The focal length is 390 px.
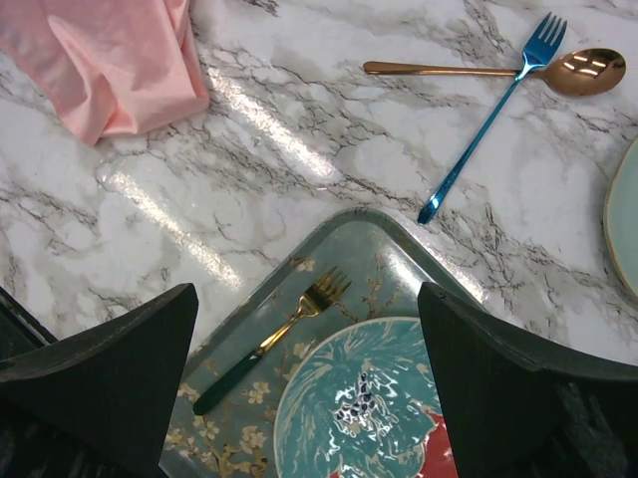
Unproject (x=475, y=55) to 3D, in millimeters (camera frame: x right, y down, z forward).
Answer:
(135, -164, 341)

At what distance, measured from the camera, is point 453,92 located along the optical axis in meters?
0.34

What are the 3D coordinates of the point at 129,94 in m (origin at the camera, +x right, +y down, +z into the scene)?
(-0.164, -0.125, 0.330)

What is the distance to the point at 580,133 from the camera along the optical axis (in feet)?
1.09

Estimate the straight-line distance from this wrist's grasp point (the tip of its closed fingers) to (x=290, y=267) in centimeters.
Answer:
20.7

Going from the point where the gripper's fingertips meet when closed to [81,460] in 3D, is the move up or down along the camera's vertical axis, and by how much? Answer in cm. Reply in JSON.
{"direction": "down", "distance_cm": 2.5}

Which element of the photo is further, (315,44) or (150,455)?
(315,44)

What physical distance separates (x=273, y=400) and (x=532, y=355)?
31.4 centimetres

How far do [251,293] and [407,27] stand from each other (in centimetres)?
27.5

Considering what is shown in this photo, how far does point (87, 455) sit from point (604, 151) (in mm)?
403

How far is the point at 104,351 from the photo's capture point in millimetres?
87

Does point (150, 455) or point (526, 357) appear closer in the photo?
point (526, 357)

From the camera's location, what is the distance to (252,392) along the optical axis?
1.173 feet

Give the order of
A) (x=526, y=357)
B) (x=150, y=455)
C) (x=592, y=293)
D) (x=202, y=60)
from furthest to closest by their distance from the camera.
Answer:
1. (x=202, y=60)
2. (x=592, y=293)
3. (x=150, y=455)
4. (x=526, y=357)

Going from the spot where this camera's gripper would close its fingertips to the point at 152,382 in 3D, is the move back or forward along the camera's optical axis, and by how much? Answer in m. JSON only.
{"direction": "back", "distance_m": 0.039}

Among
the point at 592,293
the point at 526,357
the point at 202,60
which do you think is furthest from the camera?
the point at 202,60

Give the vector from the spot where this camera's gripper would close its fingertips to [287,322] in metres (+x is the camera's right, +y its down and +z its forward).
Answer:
(-0.025, 0.054, 0.205)

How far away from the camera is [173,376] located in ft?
0.42

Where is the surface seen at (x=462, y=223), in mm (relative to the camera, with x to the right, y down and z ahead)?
(123, -15, 343)

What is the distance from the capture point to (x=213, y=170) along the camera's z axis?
1.198ft

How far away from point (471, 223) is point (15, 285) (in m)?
0.44

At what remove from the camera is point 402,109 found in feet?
1.14

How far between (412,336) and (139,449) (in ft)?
0.82

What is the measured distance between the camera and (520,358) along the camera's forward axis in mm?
77

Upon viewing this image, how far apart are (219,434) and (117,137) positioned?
11.75 inches

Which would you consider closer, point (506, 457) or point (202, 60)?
point (506, 457)

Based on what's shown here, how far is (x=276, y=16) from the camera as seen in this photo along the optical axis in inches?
14.10
